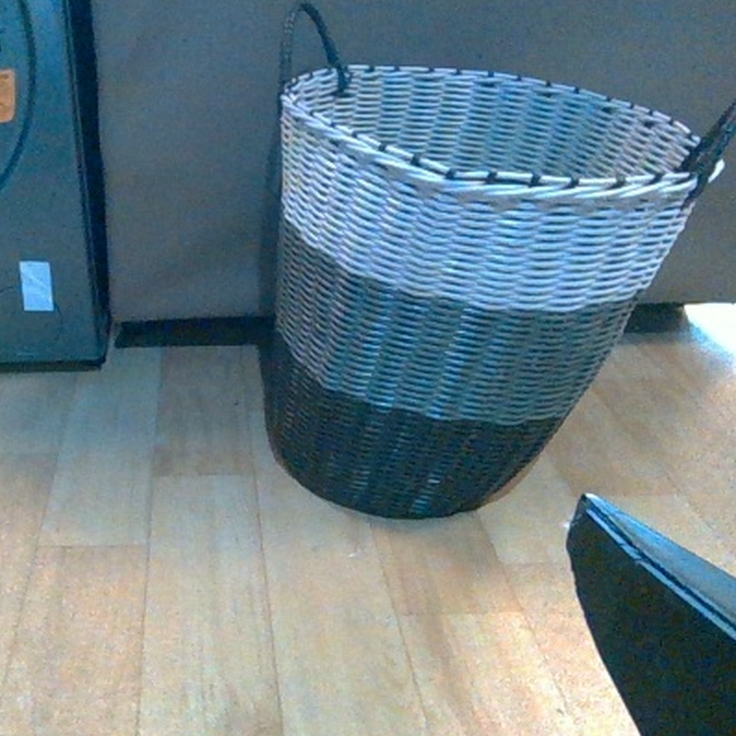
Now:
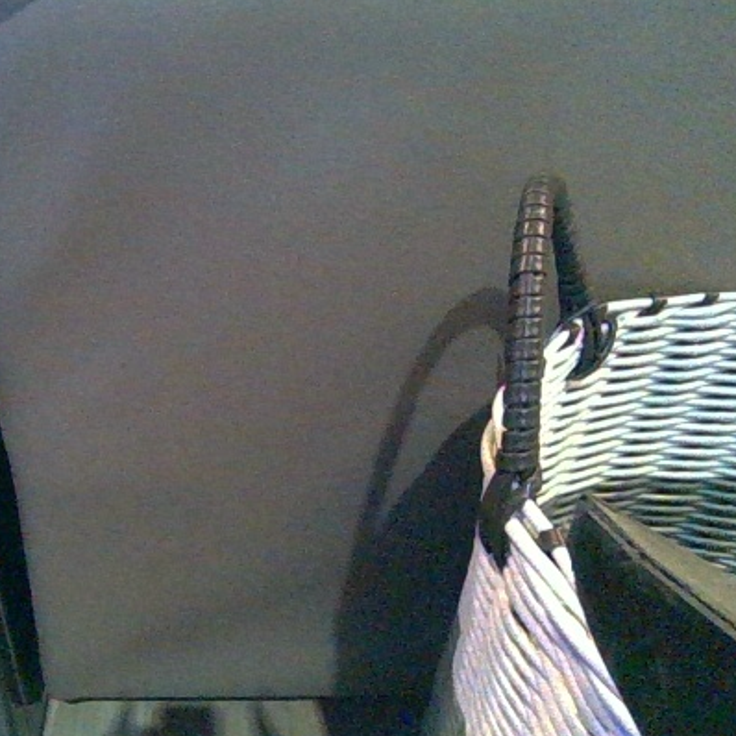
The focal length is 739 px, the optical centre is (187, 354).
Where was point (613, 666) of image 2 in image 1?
on the gripper
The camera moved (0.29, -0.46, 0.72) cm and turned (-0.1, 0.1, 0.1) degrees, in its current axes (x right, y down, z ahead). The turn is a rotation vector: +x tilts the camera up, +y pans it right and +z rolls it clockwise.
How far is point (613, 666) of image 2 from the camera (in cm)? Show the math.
Match in image 1: it moves with the camera, so can't triangulate
Estimated depth ≈ 8.7 cm
